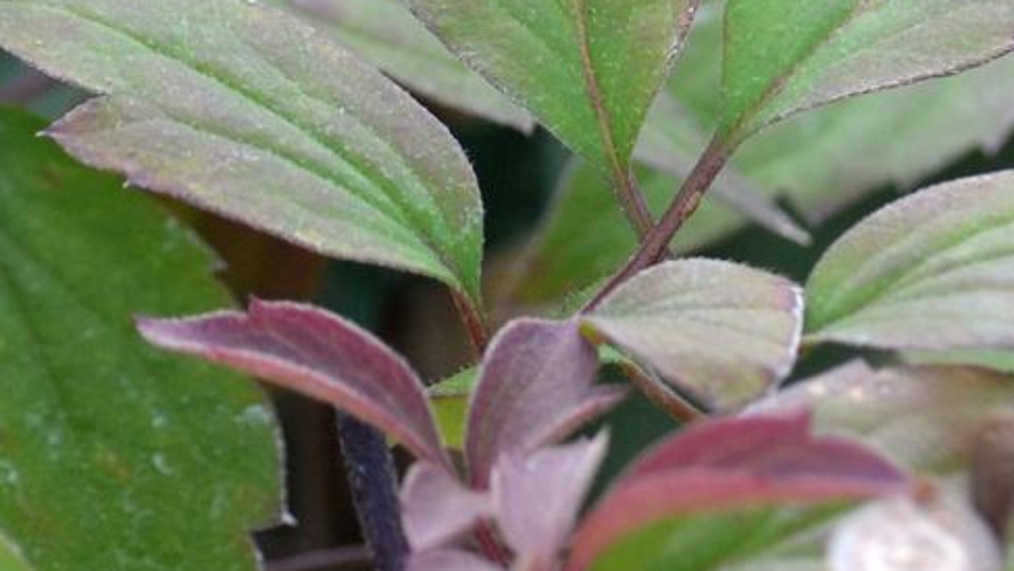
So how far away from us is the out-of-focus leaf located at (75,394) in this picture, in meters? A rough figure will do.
0.34 meters
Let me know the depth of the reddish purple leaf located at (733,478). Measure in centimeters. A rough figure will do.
25 centimeters
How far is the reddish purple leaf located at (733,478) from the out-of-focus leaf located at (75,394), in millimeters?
101 millimeters
